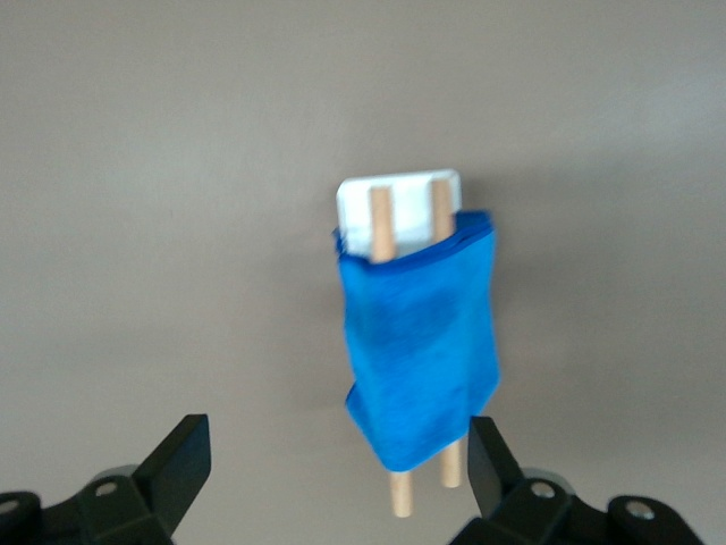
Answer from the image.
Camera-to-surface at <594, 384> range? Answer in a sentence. The surface at <594, 384> lies at roughly 0.431 m from the camera.
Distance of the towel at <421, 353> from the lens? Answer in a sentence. The z-distance from the camera to the towel at <421, 353> is 0.294 m.
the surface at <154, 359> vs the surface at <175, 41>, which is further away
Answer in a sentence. Between the surface at <175, 41> and the surface at <154, 359>, the one that lies farther from the camera is the surface at <154, 359>.
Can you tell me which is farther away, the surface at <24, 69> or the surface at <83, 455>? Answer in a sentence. Between the surface at <24, 69> and the surface at <83, 455>, the more distant from the lens is the surface at <83, 455>.
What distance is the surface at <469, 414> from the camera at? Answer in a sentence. From the look of it, the surface at <469, 414> is 0.329 m from the camera.
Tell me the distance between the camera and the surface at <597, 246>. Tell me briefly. The surface at <597, 246> is at a depth of 0.402 m.
